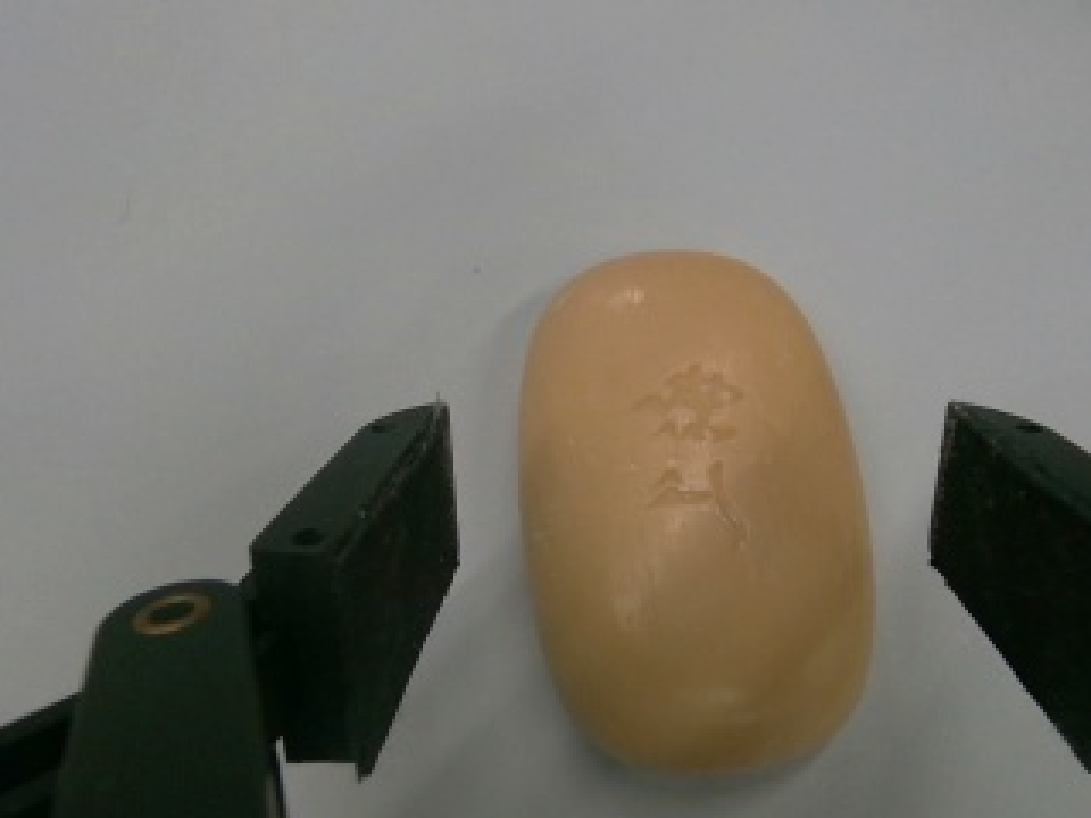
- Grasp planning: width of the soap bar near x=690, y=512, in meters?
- About 0.058 m.
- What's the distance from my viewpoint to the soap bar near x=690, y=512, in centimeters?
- About 11.7 cm.
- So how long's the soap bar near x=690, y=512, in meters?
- About 0.090 m.
